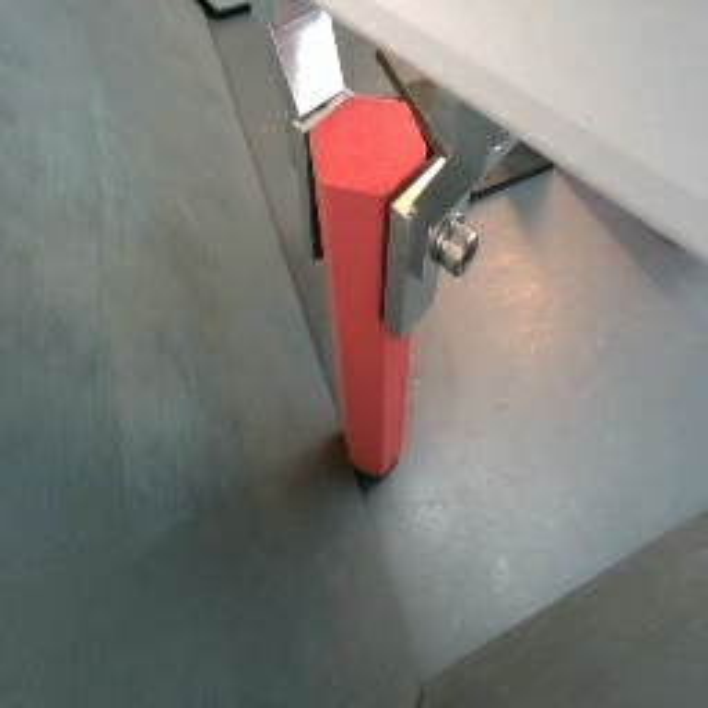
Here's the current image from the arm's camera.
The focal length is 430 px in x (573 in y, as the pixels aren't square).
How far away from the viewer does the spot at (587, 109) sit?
65mm
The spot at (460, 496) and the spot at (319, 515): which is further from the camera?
the spot at (460, 496)
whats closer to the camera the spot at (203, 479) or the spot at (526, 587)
the spot at (203, 479)
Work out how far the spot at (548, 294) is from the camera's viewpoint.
289mm
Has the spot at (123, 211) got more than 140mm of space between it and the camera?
yes
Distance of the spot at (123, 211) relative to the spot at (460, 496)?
204mm
